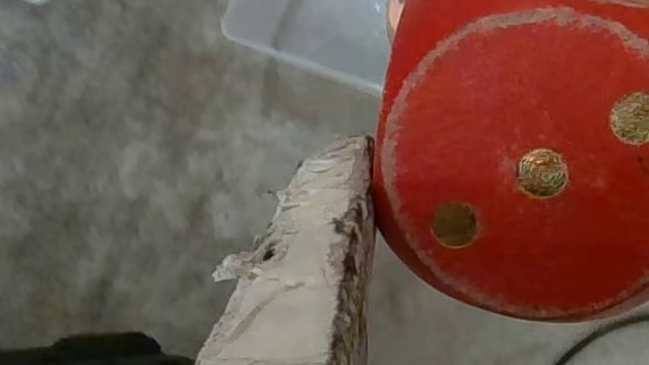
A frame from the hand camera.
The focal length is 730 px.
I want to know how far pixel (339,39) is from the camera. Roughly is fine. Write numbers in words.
sixty-six centimetres
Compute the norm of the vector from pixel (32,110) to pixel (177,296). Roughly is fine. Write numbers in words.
twenty-two centimetres
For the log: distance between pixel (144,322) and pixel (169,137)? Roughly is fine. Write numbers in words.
seventeen centimetres
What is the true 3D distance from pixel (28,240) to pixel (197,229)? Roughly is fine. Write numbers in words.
sixteen centimetres
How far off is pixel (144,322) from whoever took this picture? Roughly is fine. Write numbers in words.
sixty-eight centimetres
